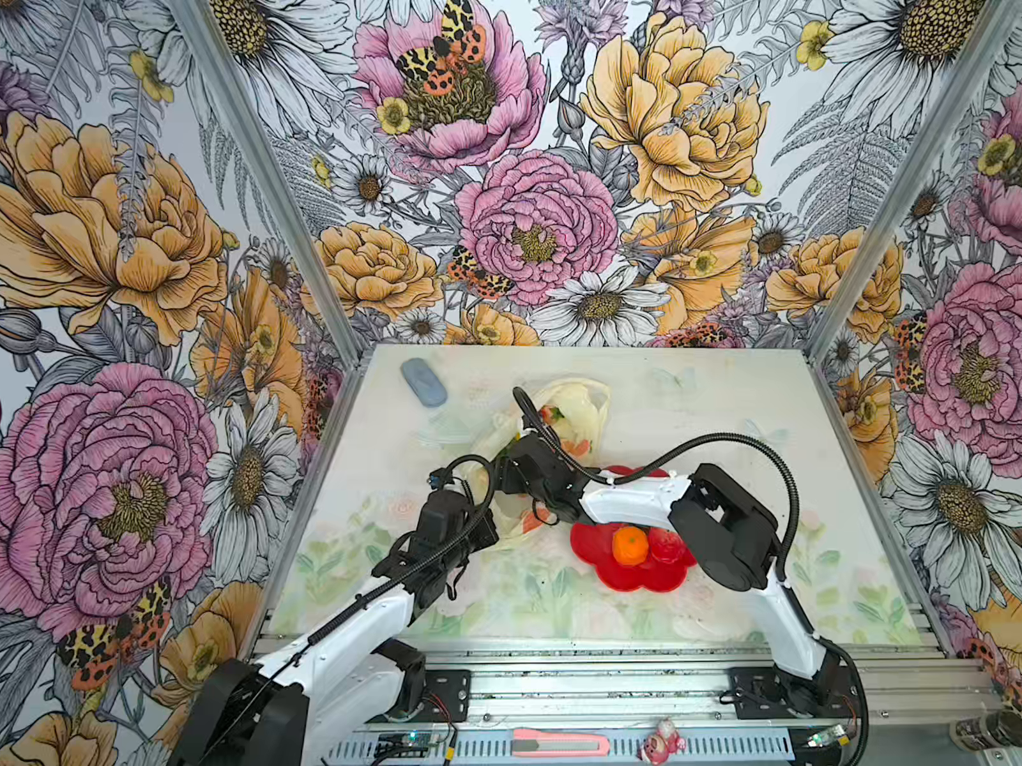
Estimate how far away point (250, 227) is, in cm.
87.6
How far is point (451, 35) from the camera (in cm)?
76.7
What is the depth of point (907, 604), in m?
0.858
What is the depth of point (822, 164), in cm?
92.3
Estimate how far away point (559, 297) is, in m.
1.154
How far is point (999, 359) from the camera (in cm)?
75.3
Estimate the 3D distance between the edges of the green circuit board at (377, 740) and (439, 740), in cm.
10.0
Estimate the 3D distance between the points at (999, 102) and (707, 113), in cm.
43.6
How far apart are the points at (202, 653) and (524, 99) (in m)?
1.041
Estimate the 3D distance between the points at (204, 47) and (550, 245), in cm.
63.7
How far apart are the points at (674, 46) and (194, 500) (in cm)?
103.7
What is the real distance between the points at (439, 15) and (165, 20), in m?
0.382
